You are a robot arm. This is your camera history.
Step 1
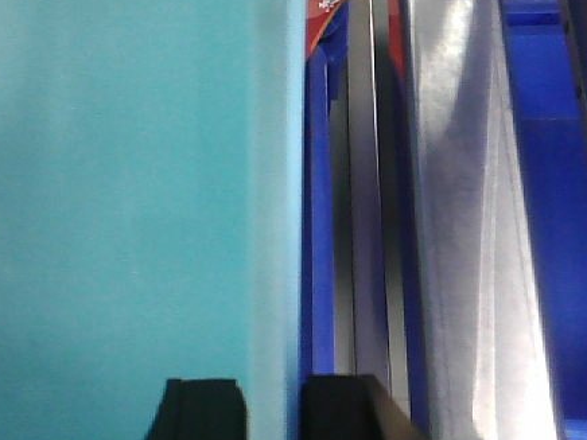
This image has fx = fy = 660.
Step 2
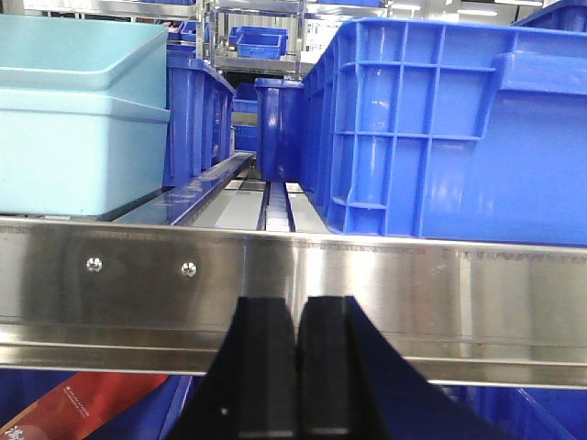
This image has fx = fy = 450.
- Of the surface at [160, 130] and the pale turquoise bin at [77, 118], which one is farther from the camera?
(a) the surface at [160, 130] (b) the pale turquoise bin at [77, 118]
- a
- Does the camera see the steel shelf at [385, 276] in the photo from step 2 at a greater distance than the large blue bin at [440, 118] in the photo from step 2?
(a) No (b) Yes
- a
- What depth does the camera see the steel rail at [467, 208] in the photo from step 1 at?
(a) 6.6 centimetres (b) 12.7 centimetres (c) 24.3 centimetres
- c
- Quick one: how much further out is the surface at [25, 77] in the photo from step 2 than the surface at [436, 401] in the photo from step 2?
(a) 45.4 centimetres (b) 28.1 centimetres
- b
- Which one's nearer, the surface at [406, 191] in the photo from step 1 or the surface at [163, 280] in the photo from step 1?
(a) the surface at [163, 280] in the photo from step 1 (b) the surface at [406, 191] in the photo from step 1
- a
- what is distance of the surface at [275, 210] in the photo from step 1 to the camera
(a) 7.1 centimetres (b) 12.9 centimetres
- b
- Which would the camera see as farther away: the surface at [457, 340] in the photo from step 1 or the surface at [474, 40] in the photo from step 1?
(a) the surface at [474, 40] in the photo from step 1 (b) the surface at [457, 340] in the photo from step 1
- a
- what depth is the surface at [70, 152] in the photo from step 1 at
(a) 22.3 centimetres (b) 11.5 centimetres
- a
